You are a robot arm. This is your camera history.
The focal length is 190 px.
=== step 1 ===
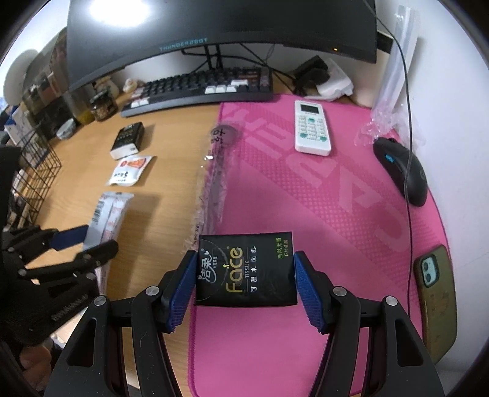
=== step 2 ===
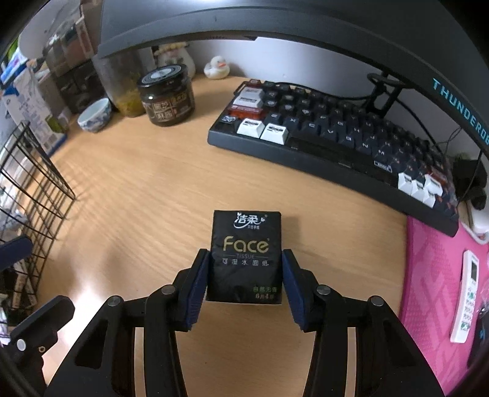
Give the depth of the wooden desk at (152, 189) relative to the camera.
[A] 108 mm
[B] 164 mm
B
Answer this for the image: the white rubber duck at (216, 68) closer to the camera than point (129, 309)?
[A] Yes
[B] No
B
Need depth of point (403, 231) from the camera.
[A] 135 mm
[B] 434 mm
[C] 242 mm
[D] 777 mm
A
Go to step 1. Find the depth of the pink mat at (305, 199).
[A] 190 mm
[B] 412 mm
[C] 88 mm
A
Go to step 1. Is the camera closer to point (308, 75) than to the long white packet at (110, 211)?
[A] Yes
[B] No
B
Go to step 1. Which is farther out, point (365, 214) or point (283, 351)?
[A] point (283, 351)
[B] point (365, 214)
B
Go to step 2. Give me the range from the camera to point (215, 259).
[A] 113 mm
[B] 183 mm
A
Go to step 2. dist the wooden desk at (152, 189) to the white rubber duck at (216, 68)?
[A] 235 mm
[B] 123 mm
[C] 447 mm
A
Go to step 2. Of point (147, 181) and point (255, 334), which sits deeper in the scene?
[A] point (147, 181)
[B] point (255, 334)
A
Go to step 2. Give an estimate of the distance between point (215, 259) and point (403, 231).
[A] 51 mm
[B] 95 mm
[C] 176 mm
C
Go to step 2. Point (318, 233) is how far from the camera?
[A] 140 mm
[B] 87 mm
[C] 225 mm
A
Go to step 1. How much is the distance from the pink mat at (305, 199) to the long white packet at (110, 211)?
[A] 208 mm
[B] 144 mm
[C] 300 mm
A
